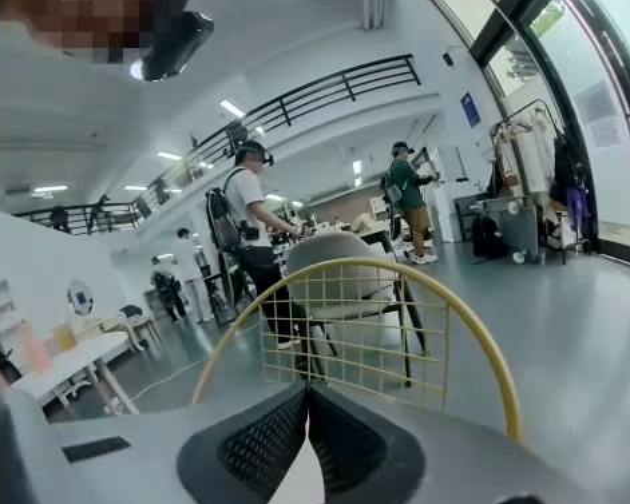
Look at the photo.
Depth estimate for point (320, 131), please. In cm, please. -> ~339.5 cm
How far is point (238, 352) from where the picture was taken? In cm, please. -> ~174.6 cm
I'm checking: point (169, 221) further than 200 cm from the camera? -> Yes
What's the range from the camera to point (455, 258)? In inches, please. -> ~98.9 in
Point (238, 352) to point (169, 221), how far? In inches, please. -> ~161.6 in
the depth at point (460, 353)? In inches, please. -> ~35.2 in
